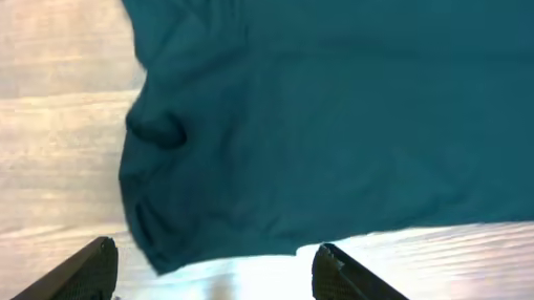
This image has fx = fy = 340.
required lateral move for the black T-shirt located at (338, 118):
right
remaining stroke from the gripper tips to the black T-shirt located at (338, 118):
289 mm
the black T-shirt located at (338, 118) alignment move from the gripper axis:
right: 138 mm, then down: 82 mm
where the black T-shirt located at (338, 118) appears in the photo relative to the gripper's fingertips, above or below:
above
